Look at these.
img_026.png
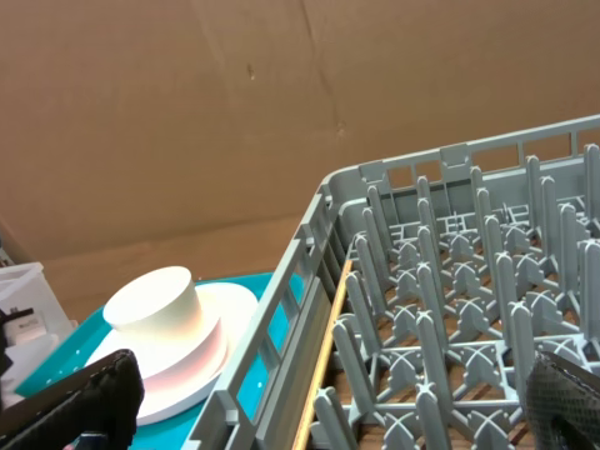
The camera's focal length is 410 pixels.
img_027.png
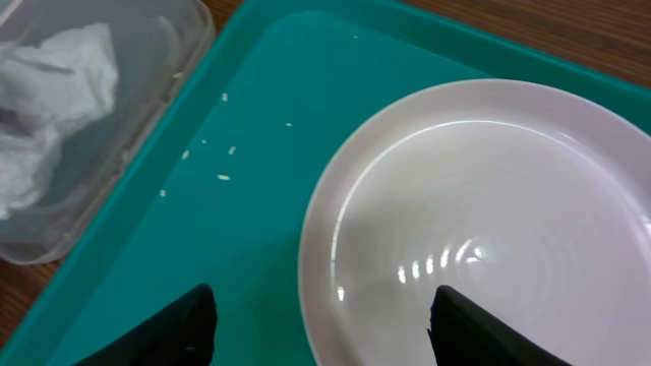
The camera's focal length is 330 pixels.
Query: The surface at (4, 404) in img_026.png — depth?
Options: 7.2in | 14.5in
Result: 14.5in
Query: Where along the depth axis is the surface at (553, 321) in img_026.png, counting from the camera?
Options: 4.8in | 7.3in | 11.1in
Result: 11.1in
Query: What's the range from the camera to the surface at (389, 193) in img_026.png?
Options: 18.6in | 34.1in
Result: 18.6in
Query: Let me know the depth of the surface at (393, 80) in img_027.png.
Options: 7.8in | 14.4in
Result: 7.8in
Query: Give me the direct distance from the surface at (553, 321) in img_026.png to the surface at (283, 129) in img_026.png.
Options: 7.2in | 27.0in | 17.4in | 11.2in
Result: 17.4in
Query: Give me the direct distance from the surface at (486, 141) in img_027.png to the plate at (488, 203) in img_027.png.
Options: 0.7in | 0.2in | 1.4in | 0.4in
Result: 1.4in
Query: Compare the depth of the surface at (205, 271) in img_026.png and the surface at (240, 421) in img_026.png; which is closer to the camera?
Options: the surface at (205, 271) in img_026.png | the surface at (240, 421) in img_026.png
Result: the surface at (240, 421) in img_026.png
